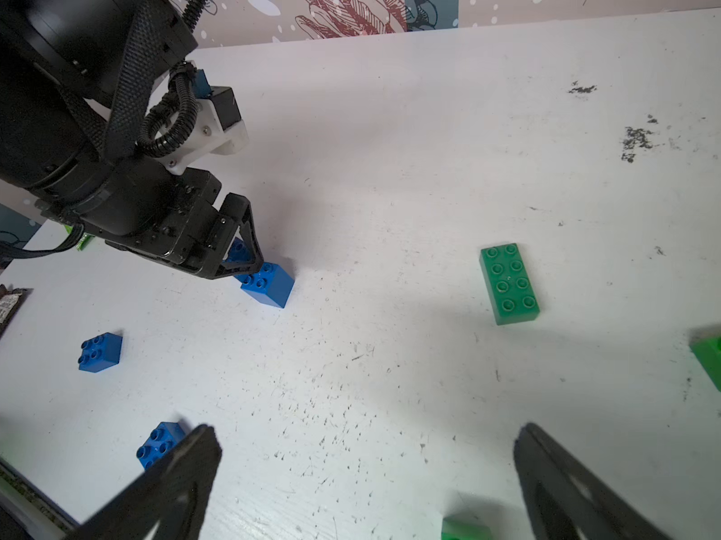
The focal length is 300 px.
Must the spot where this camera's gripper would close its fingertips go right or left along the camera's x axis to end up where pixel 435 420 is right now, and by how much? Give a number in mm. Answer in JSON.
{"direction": "right", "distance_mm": 59}

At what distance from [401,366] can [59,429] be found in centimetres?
37.6

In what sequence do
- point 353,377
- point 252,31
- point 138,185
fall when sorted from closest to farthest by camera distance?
1. point 138,185
2. point 353,377
3. point 252,31

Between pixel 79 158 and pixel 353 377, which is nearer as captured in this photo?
pixel 79 158

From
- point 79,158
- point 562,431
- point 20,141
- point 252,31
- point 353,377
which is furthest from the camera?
point 252,31

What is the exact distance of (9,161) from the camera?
15.2cm

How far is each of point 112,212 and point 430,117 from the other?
14.15 inches

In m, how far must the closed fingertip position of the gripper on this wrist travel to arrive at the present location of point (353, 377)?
0.19

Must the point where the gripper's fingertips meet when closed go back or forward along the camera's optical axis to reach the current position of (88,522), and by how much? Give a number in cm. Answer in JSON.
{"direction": "back", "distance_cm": 3.3}

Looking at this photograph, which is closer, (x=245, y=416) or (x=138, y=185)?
(x=138, y=185)

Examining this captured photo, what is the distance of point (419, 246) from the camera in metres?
0.32

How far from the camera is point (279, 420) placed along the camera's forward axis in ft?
0.92

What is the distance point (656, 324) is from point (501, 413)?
140mm

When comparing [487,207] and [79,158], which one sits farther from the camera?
[487,207]

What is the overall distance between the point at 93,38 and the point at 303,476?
294 millimetres

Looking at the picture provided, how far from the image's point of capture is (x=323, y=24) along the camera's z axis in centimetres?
57.2

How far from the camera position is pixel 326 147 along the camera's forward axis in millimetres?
426

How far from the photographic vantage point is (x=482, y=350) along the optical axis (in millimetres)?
260

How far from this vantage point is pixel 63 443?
12.91 inches

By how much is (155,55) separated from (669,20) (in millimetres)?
569

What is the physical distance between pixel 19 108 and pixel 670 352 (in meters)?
0.42

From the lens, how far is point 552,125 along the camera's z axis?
1.131ft

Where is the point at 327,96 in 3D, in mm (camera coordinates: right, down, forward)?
(-52, -257, 480)

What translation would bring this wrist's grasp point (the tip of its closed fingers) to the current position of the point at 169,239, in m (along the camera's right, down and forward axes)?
(-0.134, -0.069, 0.116)

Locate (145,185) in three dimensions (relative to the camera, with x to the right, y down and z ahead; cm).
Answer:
(-14.4, -5.3, 20.7)

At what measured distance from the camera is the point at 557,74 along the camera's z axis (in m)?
0.38

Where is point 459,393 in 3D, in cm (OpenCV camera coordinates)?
(8.2, 9.6, 25.1)
